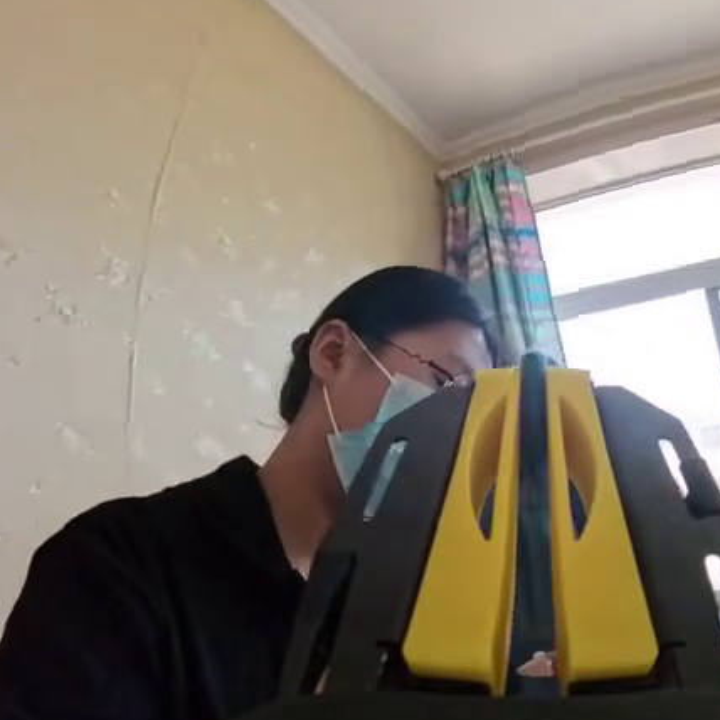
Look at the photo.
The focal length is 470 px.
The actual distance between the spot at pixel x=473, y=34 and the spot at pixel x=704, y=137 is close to 1.09 m.
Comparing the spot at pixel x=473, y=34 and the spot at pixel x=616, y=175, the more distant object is the spot at pixel x=616, y=175.
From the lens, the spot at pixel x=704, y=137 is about 1.51 m away.
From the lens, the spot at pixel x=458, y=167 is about 2.22 m away.
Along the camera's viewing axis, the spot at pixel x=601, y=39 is 1.50 m out.
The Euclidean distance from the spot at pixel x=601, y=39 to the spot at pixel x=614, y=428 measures 2.14 m.
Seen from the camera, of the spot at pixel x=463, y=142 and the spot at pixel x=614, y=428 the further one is the spot at pixel x=463, y=142.
